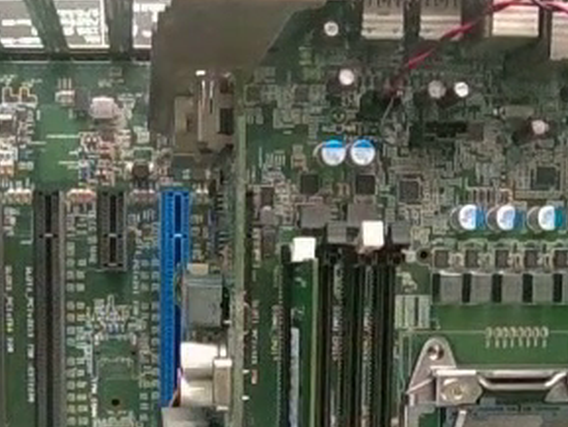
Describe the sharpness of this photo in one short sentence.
The photo is somewhat soft and low in resolution, so fine details and small print are blurry.
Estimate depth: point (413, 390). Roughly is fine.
26 cm or so.
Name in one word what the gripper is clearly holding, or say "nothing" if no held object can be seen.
Nothing
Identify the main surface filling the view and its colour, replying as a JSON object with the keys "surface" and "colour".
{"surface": "circuit board", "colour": "green"}
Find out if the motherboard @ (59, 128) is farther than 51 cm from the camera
no
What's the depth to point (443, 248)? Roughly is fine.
27 cm.
